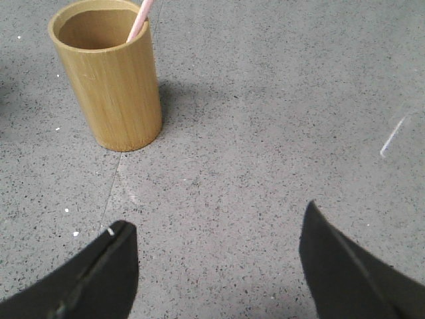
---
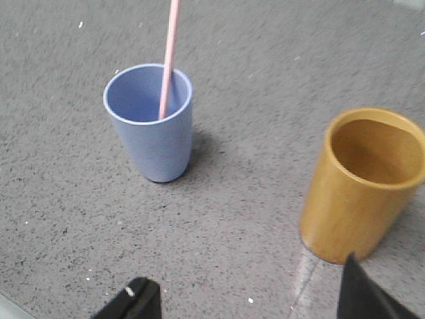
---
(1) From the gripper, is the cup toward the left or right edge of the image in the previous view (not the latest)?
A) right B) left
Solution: B
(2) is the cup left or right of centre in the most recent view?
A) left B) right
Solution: B
